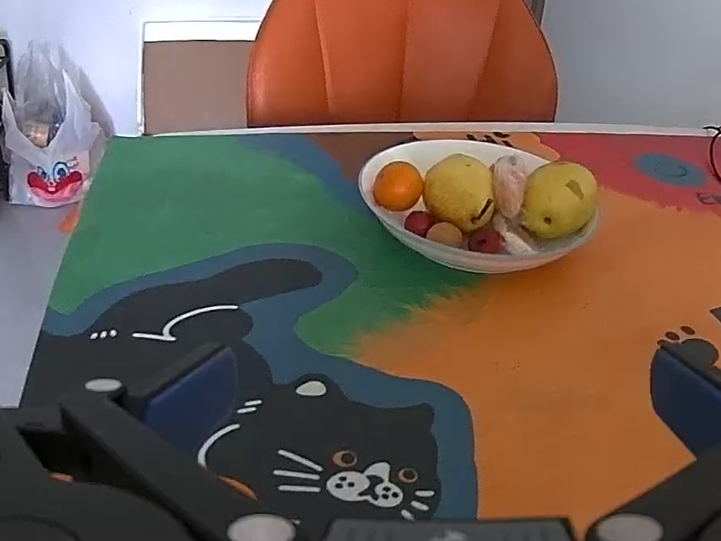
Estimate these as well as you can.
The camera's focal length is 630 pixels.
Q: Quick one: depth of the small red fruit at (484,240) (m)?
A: 0.481
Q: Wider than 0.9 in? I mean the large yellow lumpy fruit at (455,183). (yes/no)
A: Yes
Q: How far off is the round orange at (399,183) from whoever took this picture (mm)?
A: 504
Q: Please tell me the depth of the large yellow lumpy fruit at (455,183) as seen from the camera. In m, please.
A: 0.491
